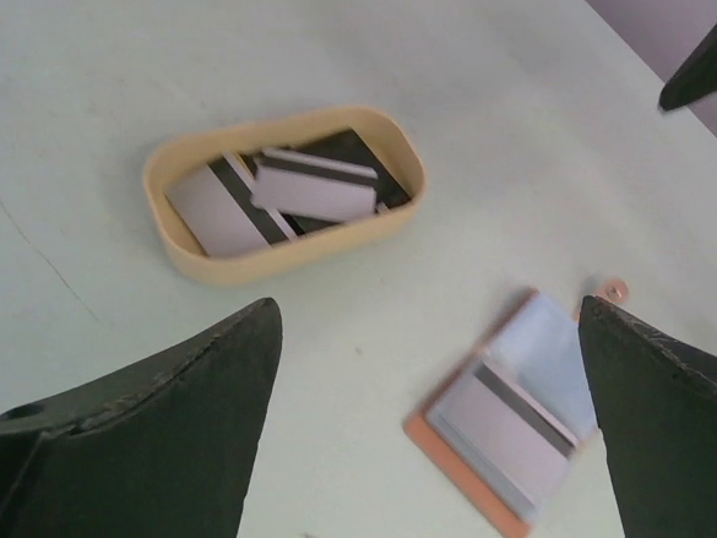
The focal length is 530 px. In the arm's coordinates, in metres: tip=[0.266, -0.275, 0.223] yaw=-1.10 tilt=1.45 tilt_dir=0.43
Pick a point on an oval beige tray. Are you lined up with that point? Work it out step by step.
Oval beige tray: pixel (182, 155)
Where the gripper would land if lowered vertically: (321, 454)
Gap right in the image ≈ -0.120 m
Gap up in the image ≈ 0.180 m
Image right, in the arm's axes = (cos(yaw), sin(yaw)) = (cos(-1.10), sin(-1.10)) = (0.454, -0.891)
Image up, in the arm's axes = (-sin(yaw), cos(yaw)) = (0.891, 0.454)
Move = gap right · image right + gap up · image up = -0.120 · (0.454, -0.891) + 0.180 · (0.891, 0.454) = (0.106, 0.189) m
New position = tip + move = (0.266, -0.275) + (0.106, 0.189) = (0.372, -0.086) m
Distance to move = √(0.106² + 0.189²) = 0.217 m
Lined up (within 0.02 m)? 0.217 ≥ 0.02, so no
